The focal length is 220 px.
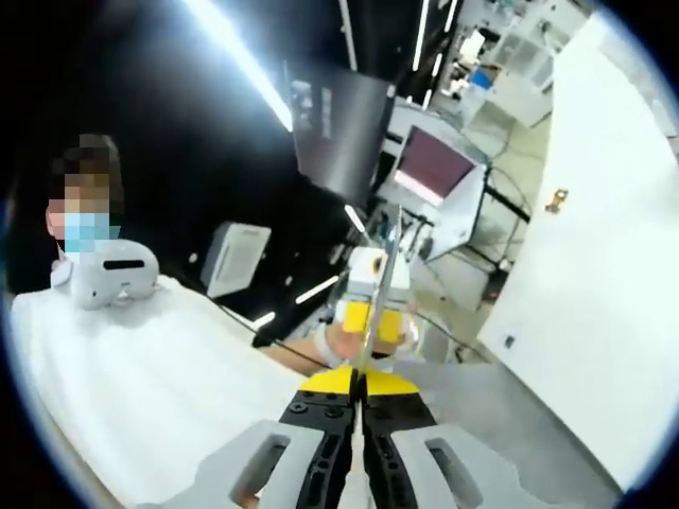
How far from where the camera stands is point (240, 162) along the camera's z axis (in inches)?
81.88

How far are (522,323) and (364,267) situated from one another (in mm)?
302

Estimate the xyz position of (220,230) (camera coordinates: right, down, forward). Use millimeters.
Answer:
(-1451, -380, 2112)

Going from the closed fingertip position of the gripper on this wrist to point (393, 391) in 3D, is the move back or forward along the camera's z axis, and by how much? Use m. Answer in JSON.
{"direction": "back", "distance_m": 0.044}

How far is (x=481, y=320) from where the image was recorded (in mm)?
1512

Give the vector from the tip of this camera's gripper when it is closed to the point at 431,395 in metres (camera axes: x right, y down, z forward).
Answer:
(0.097, 0.127, 0.138)

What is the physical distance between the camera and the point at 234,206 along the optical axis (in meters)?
2.360

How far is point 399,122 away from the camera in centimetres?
355.5

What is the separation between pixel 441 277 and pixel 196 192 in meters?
2.428

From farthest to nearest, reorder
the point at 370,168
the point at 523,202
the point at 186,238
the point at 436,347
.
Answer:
1. the point at 186,238
2. the point at 523,202
3. the point at 436,347
4. the point at 370,168

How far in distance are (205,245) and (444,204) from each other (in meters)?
2.492

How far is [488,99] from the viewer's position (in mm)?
1726

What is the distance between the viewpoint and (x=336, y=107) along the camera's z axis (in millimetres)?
523

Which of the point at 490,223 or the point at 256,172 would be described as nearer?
the point at 490,223

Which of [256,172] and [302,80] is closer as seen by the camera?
[302,80]

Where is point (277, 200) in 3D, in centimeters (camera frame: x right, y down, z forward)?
(-109.9, -93.1, 301.1)

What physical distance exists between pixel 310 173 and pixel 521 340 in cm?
98.2

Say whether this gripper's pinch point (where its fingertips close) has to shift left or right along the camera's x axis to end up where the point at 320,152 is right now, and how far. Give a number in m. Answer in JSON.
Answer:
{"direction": "left", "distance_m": 0.135}

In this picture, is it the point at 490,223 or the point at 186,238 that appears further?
the point at 186,238

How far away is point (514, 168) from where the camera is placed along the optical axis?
6.618 ft

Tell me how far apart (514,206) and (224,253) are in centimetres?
249.8

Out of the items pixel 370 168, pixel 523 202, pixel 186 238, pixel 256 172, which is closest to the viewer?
pixel 370 168

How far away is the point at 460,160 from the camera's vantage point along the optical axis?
0.542m

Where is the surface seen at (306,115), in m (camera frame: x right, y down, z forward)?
(-0.156, -0.492, 0.603)

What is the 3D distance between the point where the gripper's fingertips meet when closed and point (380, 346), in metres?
0.159

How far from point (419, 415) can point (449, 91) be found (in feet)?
18.018

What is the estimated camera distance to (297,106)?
0.580 m
